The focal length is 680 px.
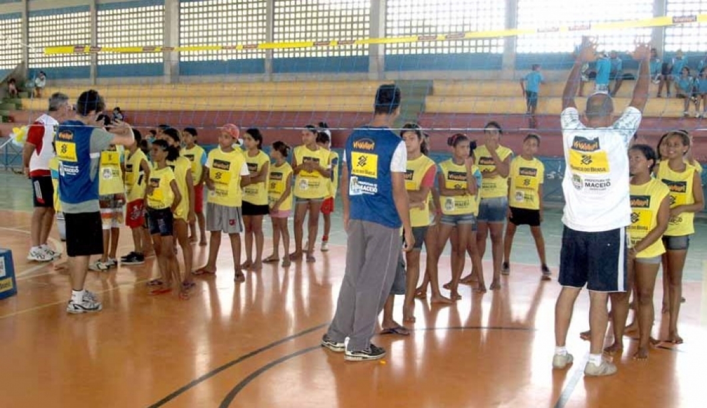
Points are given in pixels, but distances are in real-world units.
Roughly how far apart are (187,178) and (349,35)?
13.8 m

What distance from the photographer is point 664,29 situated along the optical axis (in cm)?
1517

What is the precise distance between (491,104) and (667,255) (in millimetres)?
10363

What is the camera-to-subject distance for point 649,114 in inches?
534

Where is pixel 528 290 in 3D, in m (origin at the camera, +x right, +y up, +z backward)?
(1.68, -0.83, -6.49)

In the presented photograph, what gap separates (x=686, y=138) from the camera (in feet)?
15.8

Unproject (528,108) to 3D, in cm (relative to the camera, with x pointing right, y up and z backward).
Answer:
(361, 197, -1391)

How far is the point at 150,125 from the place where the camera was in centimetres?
1755

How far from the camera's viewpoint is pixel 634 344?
16.2ft

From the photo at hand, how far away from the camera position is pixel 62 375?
13.5ft

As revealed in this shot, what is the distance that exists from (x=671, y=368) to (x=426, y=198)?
210 cm

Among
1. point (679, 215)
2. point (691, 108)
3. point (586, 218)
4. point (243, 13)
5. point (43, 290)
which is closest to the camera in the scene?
point (586, 218)

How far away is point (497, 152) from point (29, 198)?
1075cm

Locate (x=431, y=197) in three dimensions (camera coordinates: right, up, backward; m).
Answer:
(0.75, 0.06, -6.50)

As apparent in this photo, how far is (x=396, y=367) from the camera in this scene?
4.36 meters

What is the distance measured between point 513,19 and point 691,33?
12.8ft

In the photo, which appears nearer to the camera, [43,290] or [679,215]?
[679,215]

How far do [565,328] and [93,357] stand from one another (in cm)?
308

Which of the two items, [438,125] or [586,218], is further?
[438,125]

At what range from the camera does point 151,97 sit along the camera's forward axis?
19.6m

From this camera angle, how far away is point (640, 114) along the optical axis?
13.3ft

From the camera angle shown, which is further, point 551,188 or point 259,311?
point 551,188

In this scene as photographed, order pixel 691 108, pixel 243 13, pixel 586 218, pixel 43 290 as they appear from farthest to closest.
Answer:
pixel 243 13
pixel 691 108
pixel 43 290
pixel 586 218
